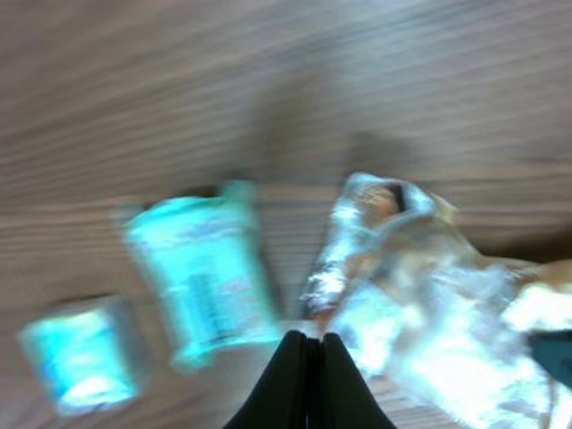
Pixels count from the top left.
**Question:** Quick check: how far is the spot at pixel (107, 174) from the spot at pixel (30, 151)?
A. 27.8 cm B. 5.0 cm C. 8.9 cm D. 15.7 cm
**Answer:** B.

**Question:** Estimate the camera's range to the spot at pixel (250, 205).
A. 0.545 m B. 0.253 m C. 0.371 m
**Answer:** B.

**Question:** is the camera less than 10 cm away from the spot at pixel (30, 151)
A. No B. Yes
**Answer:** A.

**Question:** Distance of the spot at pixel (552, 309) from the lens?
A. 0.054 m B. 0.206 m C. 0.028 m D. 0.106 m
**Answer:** B.

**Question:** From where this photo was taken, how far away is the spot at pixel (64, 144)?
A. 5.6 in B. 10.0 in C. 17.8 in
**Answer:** B.

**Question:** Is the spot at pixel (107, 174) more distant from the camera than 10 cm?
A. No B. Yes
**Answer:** B.

